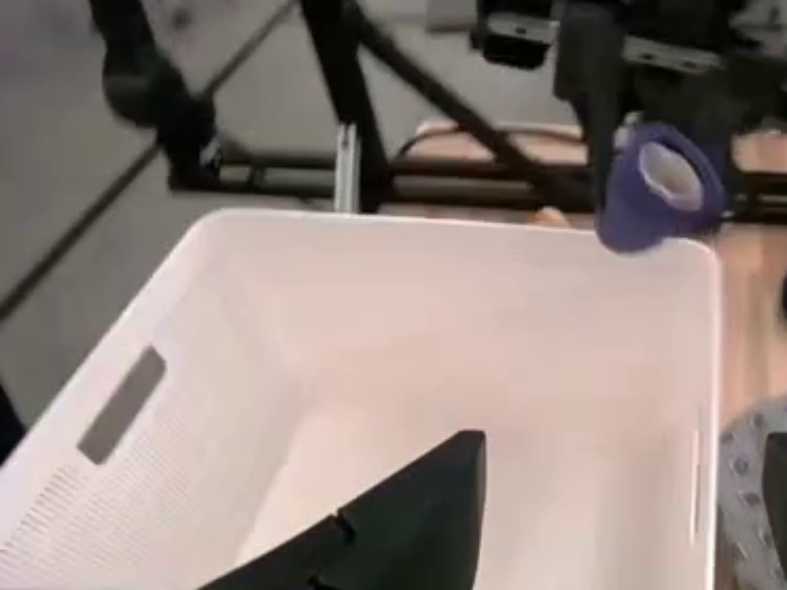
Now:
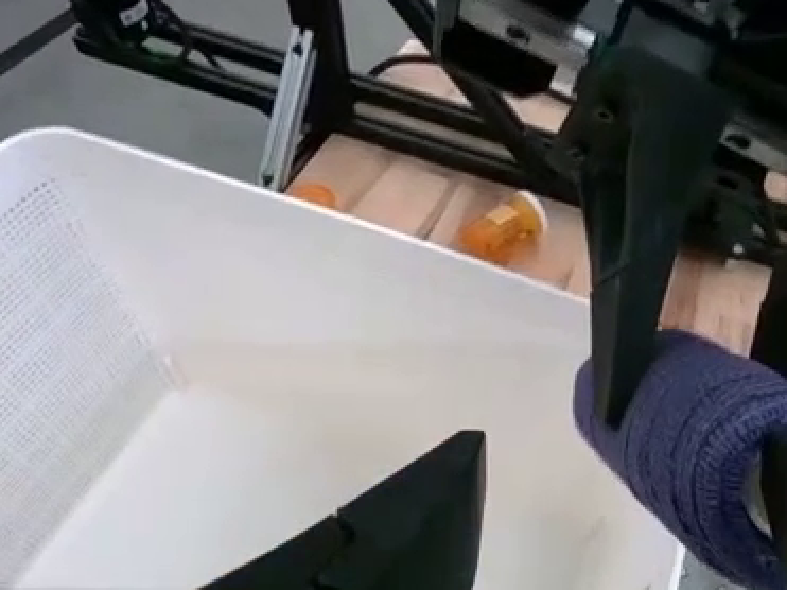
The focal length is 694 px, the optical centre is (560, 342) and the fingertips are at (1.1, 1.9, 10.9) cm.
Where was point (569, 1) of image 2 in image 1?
[542, 7]
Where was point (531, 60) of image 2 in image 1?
[533, 44]
